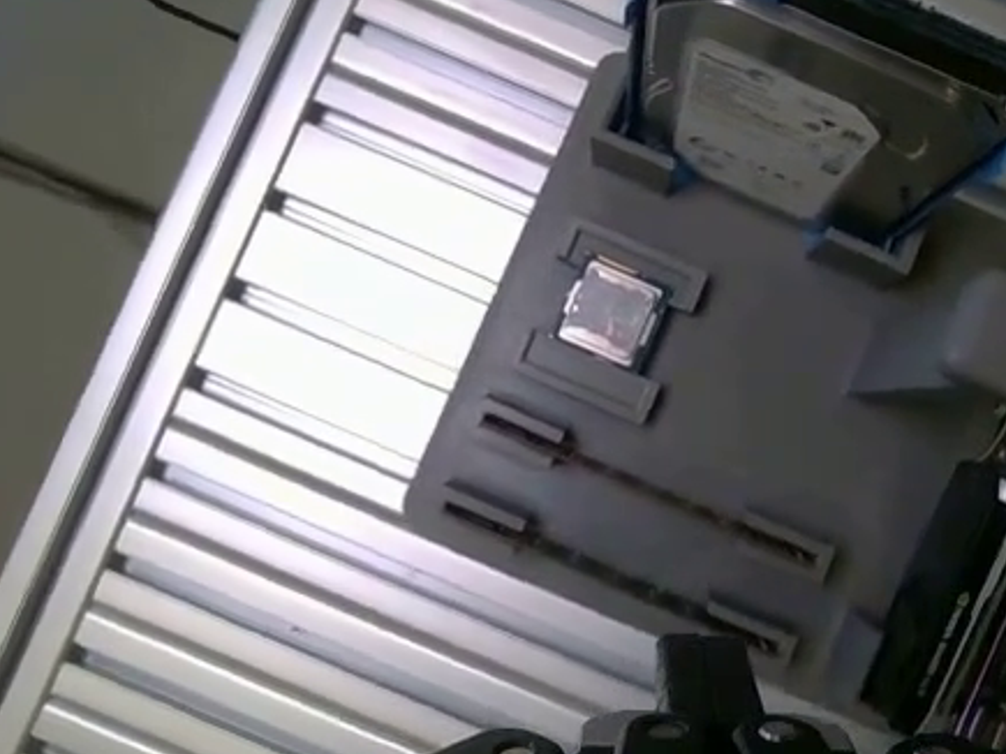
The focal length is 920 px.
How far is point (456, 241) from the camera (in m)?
0.368
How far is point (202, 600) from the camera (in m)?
0.365
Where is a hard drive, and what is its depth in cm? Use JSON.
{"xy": [833, 100], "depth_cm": 24.8}
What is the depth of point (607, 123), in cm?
32.7
